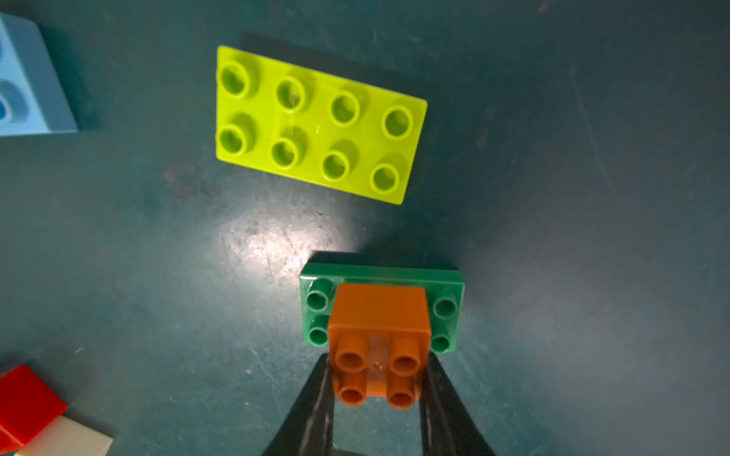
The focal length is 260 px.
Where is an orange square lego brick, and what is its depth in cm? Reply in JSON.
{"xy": [378, 328], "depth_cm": 7.7}
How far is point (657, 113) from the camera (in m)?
0.09
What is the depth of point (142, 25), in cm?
8.4
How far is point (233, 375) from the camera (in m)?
0.13
